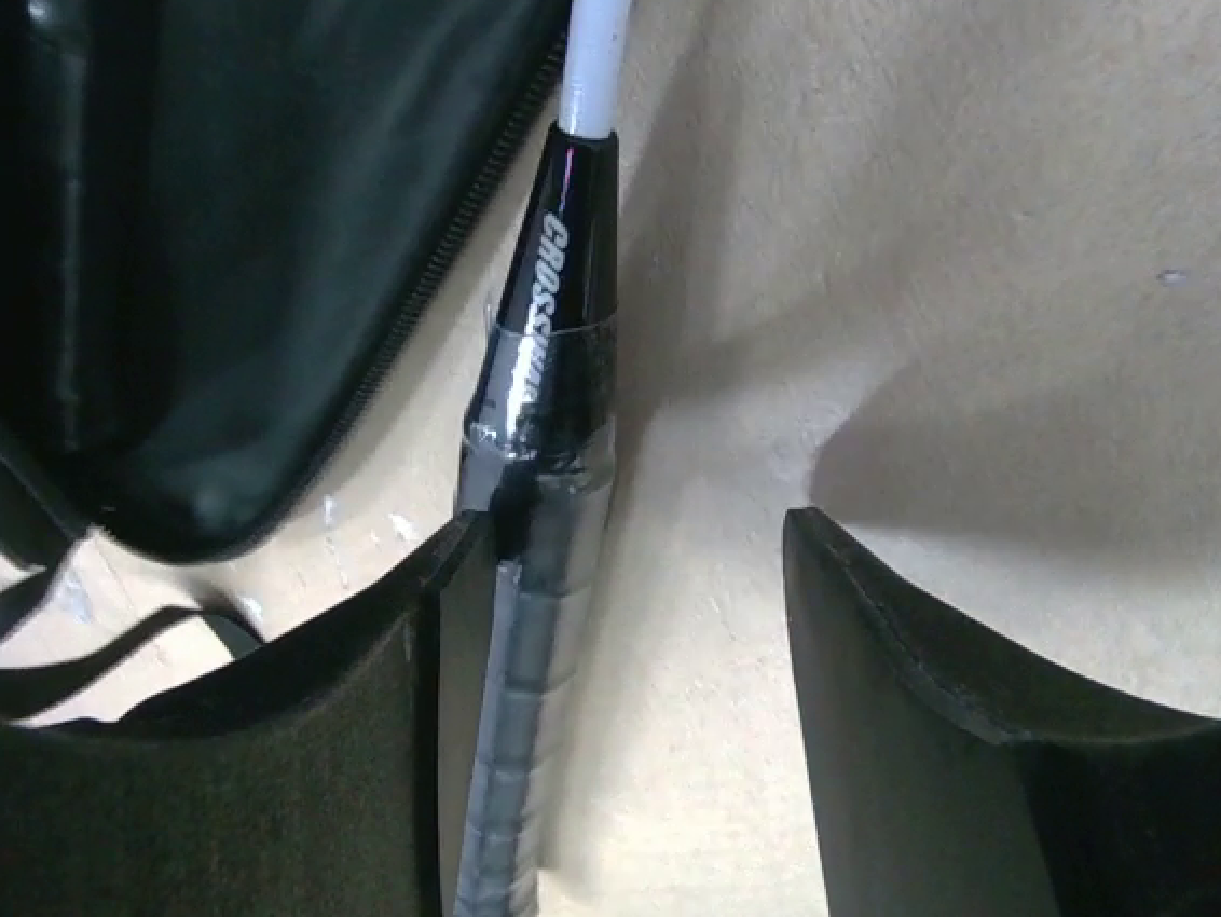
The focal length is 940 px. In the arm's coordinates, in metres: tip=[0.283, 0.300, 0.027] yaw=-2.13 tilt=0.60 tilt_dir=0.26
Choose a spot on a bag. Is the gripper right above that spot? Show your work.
Bag: at (121, 126)
Spot straight below the gripper: (687, 476)
Offset right in the picture ≈ -0.104 m
Offset up in the picture ≈ 0.054 m
Picture right, in the arm's axes = (cos(yaw), sin(yaw)) = (cos(-2.13), sin(-2.13)) = (-0.531, -0.848)
Picture up, in the arm's axes = (-sin(yaw), cos(yaw)) = (0.848, -0.531)
Move = offset right × picture right + offset up × picture up = -0.104 × (-0.531, -0.848) + 0.054 × (0.848, -0.531) = (0.101, 0.060) m
New position = tip + move = (0.283, 0.300) + (0.101, 0.060) = (0.384, 0.360) m
Length of the move = √(0.101² + 0.060²) = 0.117 m
Lined up (within 0.02 m)? 0.117 ≥ 0.02, so no
